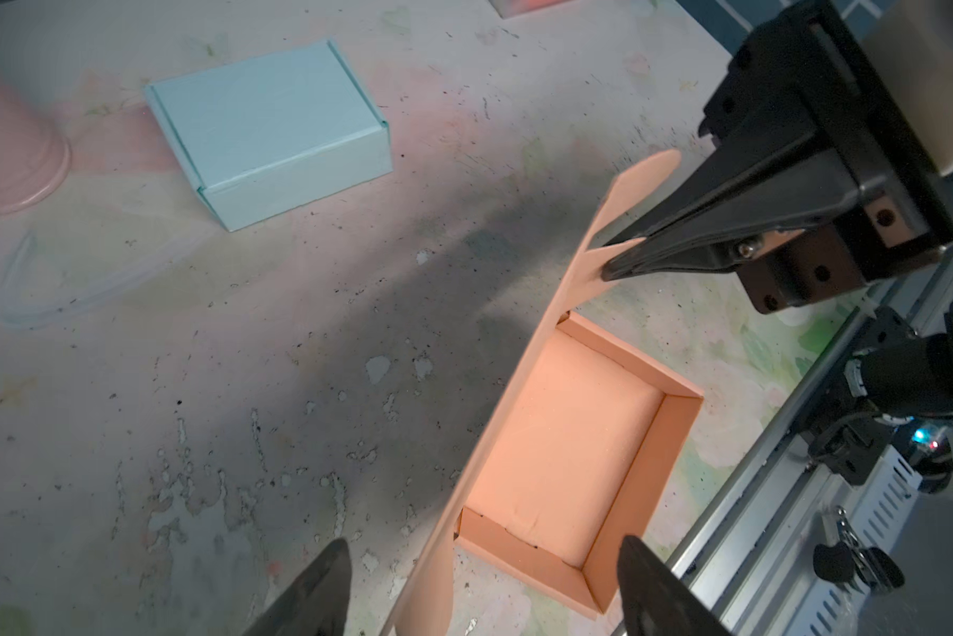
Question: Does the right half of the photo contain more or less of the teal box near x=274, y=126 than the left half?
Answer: less

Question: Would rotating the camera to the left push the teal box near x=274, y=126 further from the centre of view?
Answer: no

